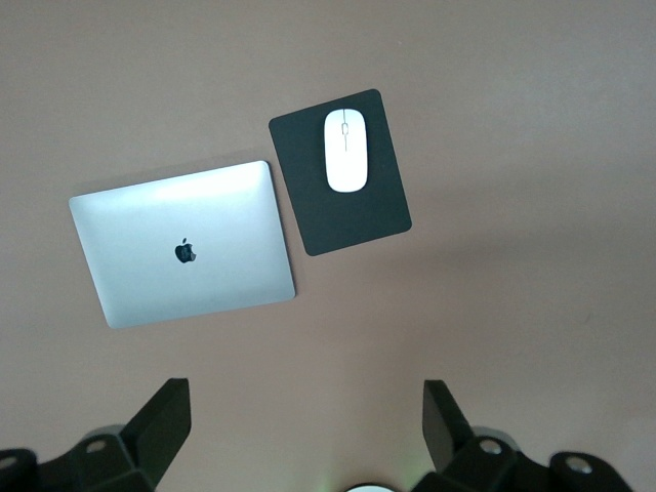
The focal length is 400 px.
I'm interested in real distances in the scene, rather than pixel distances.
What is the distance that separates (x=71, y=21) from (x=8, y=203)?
28.2 cm

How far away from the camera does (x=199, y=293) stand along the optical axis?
0.616 m

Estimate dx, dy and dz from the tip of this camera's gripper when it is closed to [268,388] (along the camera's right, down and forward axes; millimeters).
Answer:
(-95, 168, 494)

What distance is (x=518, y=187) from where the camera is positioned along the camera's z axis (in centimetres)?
58.5

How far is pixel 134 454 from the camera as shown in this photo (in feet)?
0.365

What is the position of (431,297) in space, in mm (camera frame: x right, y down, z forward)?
(156, 74, 622)

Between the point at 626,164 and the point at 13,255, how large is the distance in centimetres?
93.6

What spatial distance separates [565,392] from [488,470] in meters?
0.686

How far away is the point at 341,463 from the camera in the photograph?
27.12 inches

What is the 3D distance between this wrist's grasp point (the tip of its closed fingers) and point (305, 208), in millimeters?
447

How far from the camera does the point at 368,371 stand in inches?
25.61

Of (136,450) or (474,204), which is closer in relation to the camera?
(136,450)

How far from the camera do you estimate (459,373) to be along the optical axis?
2.132 ft

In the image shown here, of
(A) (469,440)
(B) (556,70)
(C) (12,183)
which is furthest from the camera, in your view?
(C) (12,183)

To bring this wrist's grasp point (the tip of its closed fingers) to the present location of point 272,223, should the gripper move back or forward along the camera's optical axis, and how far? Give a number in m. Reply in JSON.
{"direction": "forward", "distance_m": 0.425}

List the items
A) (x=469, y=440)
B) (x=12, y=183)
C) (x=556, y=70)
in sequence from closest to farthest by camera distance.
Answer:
1. (x=469, y=440)
2. (x=556, y=70)
3. (x=12, y=183)

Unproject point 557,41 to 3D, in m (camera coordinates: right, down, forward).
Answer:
(0.311, -0.288, 0.543)

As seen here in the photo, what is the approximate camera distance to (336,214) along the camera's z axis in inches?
23.43

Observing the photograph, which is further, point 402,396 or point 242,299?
point 402,396

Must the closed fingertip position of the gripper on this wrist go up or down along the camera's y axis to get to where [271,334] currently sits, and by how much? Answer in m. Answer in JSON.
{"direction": "down", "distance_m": 0.073}

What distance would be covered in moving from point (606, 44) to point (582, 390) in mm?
529

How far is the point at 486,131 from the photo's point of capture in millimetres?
568

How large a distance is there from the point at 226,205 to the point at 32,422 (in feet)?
1.686

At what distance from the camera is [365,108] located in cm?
56.1

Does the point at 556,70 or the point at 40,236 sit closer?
the point at 556,70

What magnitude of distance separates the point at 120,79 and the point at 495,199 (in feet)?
1.863

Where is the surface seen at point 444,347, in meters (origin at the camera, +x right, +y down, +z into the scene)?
(0.183, 0.158, 0.641)
